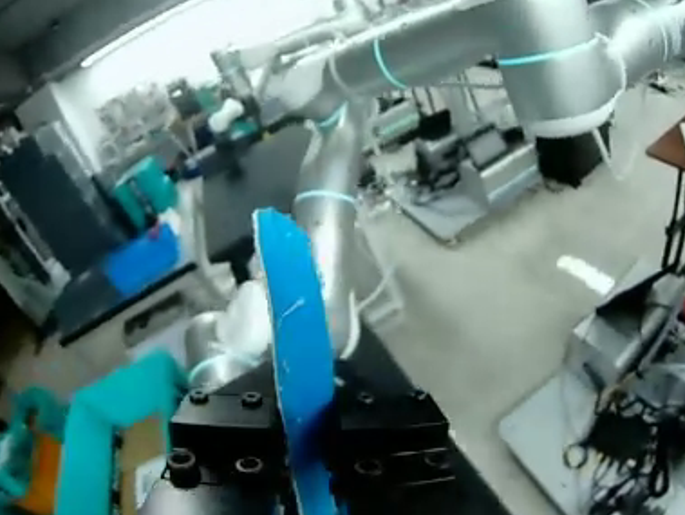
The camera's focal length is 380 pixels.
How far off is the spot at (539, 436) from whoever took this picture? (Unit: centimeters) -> Depth: 99.4 centimeters.
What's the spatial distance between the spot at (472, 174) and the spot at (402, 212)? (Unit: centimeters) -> It comes to 58.2 centimeters.
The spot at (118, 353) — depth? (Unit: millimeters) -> 2077 millimeters from the camera.
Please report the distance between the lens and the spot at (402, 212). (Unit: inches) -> Close to 94.5 inches.
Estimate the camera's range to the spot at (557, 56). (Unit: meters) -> Close to 0.278 meters.
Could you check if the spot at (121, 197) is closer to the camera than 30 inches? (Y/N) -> N
